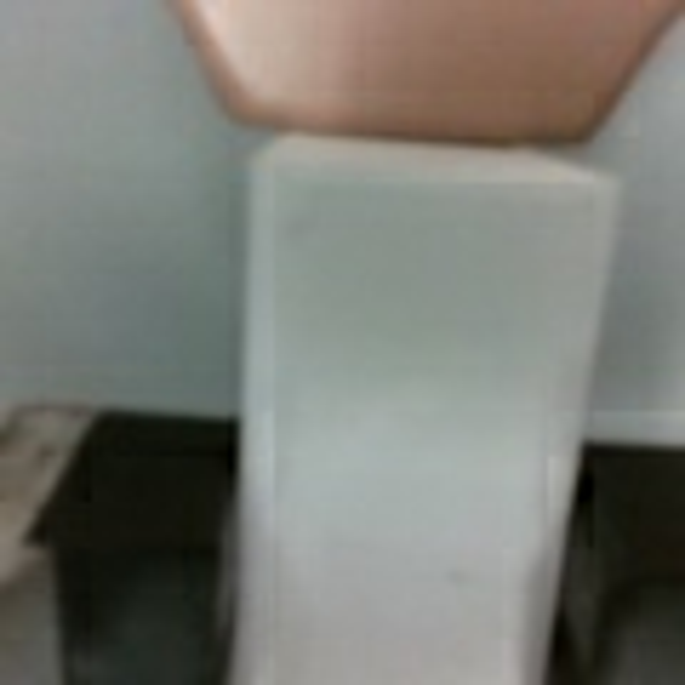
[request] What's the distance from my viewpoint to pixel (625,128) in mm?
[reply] ~125 mm.
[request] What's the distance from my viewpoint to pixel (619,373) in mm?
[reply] ~140 mm.
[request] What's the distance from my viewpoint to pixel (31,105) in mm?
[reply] ~123 mm.
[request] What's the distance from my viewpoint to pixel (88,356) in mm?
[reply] ~136 mm.
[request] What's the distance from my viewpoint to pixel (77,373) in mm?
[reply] ~137 mm.
